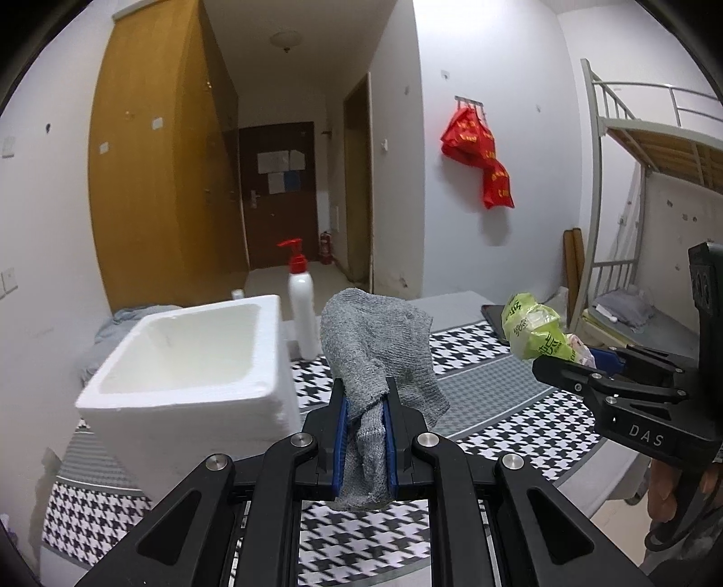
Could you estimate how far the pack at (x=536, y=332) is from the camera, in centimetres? 14.8 centimetres
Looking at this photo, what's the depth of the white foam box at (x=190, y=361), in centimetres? 29.1 centimetres
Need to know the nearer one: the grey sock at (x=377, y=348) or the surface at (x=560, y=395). the grey sock at (x=377, y=348)
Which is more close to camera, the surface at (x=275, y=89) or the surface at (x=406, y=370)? the surface at (x=406, y=370)
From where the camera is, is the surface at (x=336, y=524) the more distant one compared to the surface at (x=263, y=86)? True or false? false
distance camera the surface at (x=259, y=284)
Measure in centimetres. 320.1 centimetres
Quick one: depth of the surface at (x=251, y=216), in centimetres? 347.4 centimetres
